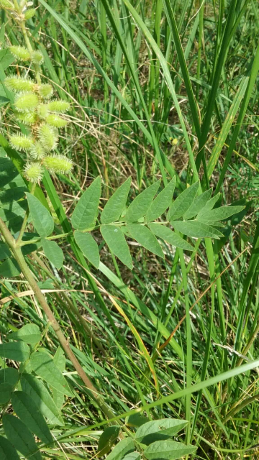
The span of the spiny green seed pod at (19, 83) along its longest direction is 1.7 cm.
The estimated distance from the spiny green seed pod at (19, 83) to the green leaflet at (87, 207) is 8.3 cm.
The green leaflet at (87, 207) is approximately 1.3 cm in width.
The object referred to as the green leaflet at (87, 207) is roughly 3.5 cm long.
